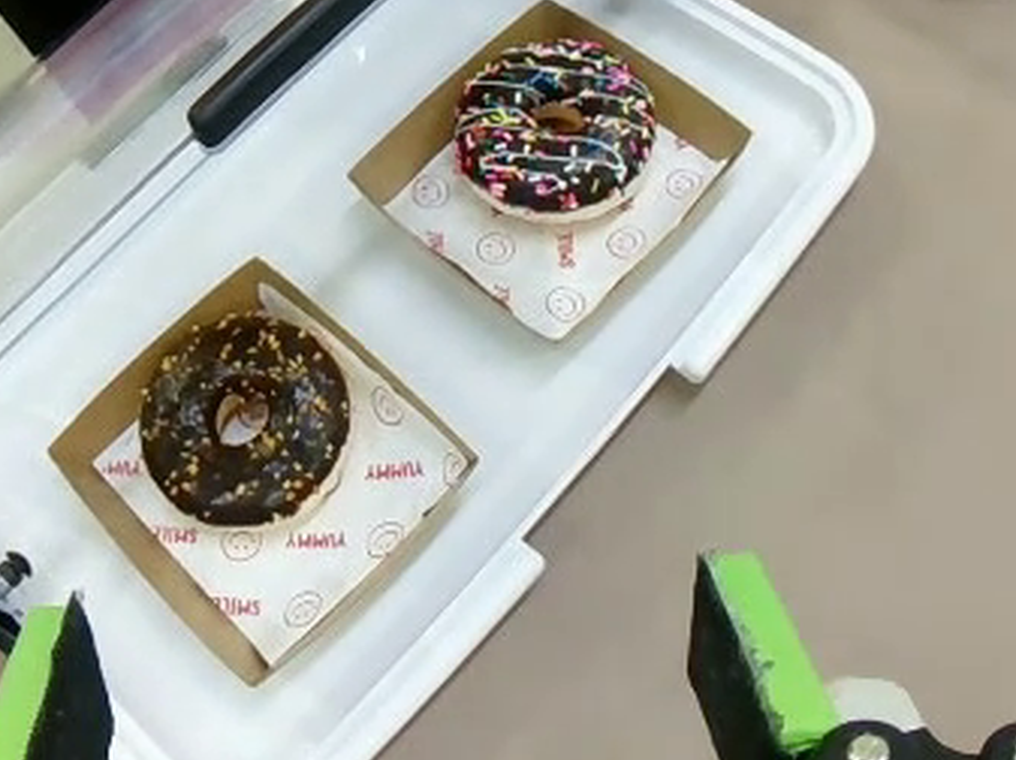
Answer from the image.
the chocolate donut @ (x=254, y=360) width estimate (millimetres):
91
